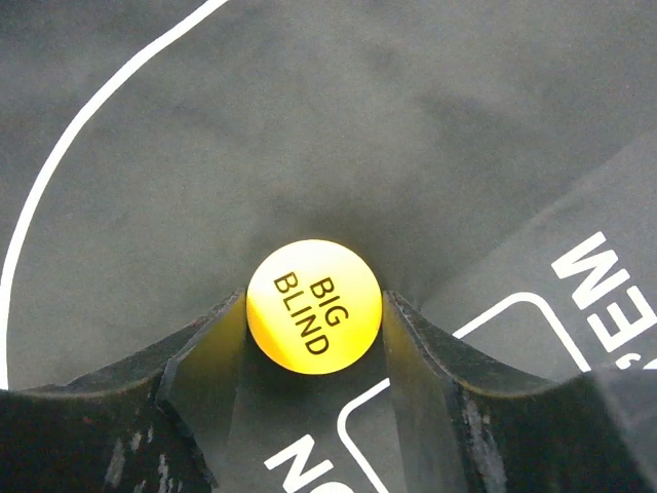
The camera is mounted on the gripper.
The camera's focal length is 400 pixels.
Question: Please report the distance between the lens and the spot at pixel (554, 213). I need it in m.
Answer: 0.148 metres

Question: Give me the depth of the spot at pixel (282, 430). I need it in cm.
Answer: 15.8 centimetres

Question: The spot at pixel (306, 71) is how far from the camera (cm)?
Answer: 14.5 centimetres

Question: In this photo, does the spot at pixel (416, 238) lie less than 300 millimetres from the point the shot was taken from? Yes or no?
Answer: Yes

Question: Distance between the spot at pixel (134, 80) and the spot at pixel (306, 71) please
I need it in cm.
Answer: 6.3 centimetres

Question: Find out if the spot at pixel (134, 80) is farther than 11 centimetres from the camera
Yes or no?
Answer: Yes

